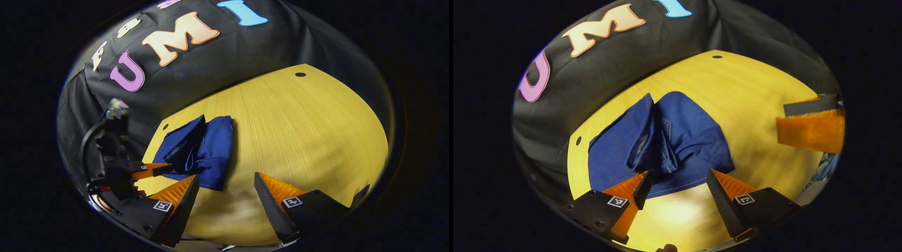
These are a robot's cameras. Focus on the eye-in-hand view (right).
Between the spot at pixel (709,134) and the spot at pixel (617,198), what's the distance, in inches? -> About 7 in
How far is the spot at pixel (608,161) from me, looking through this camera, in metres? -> About 0.23 m
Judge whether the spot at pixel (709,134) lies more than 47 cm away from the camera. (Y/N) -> N
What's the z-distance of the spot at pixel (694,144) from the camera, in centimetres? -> About 20 cm
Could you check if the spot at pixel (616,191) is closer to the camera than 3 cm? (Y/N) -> N
